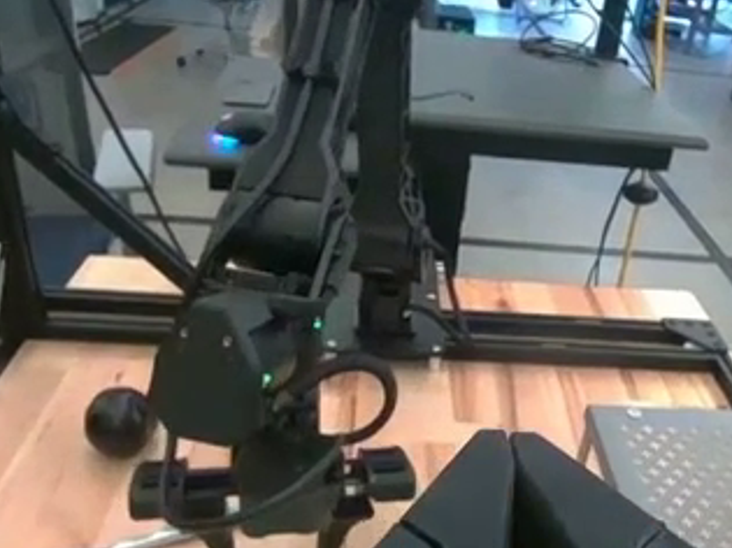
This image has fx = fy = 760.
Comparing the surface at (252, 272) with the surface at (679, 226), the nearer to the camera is the surface at (252, 272).
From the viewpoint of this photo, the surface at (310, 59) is 481 mm away.
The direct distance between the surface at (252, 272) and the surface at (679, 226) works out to 3241 mm.
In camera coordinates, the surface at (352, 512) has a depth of 494 mm.
